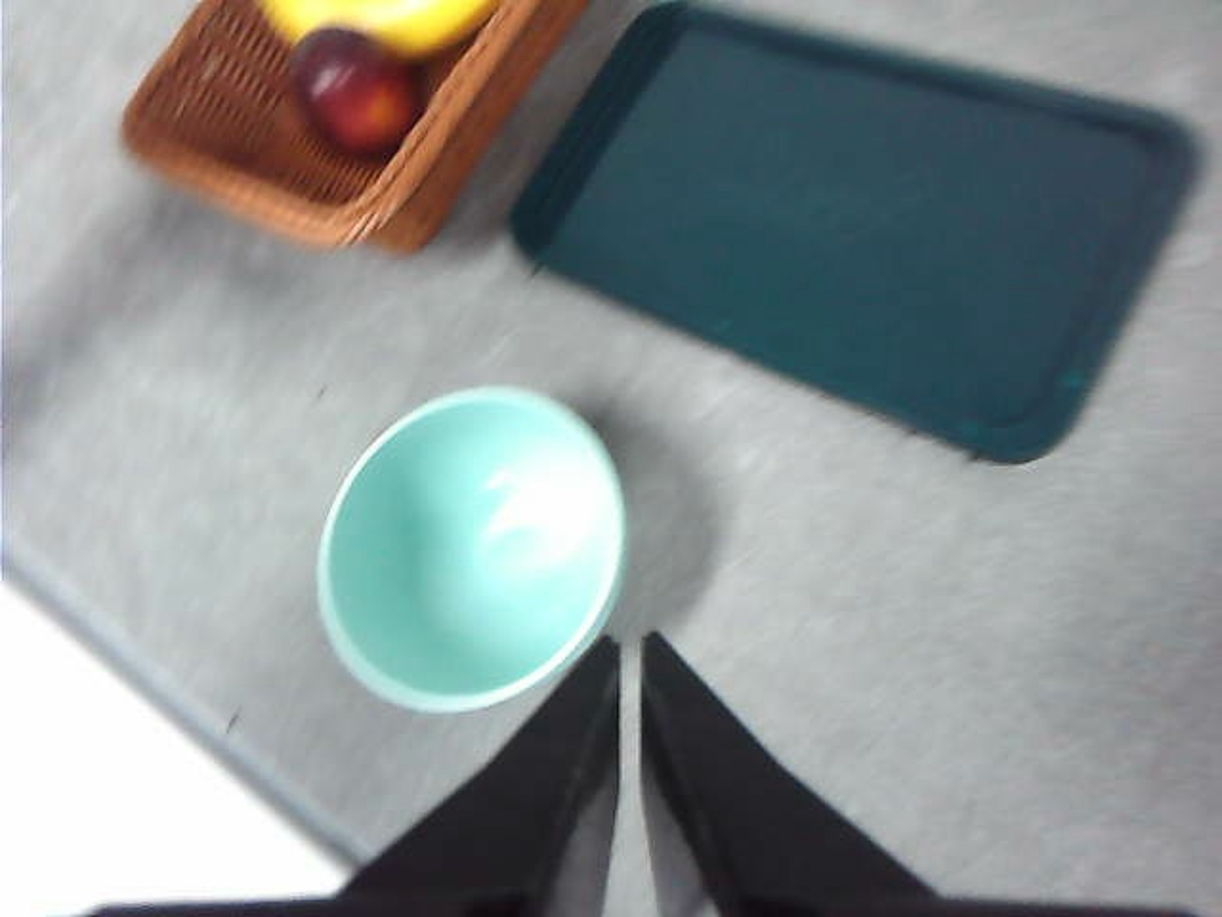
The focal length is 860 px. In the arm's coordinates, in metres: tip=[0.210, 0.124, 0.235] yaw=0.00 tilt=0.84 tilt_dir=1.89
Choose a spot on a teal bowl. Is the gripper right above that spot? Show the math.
Teal bowl: pixel (472, 549)
Where the gripper would land: (816, 773)
Offset right in the picture ≈ -0.139 m
Offset up in the picture ≈ 0.091 m
Picture right, in the arm's axes = (cos(yaw), sin(yaw)) = (cos(0.00), sin(0.00)) = (1.000, 0.000)
Picture up, in the arm's axes = (-sin(yaw), cos(yaw)) = (0.000, 1.000)
Move = offset right × picture right + offset up × picture up = -0.139 × (1.000, 0.000) + 0.091 × (0.000, 1.000) = (-0.139, 0.091) m
Goal = tip + move = (0.210, 0.124) + (-0.139, 0.091) = (0.071, 0.215) m
Length of the move = √((-0.139)² + 0.091²) = 0.166 m
Lined up (within 0.02 m)? 0.166 ≥ 0.02, so no
